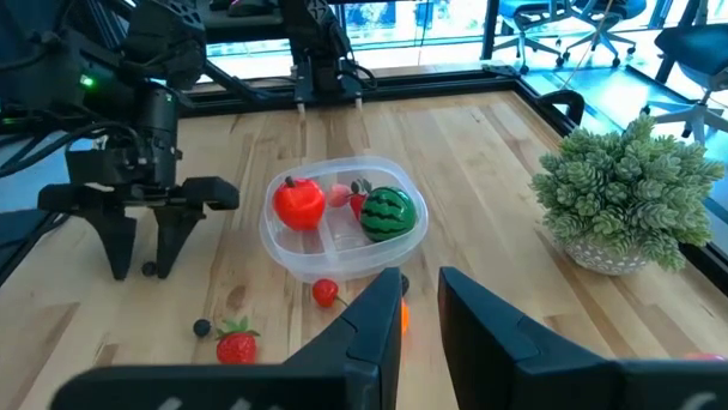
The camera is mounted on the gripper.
Question: Which side of the strawberry at (237, 347), right or left from the camera's view, is nearer to the striped green ball for a hand to reach in?
Answer: Right

Question: Tap the strawberry at (237, 347) on its side nearest the striped green ball. Does it scoot right or left as the camera sees it?
Answer: Left

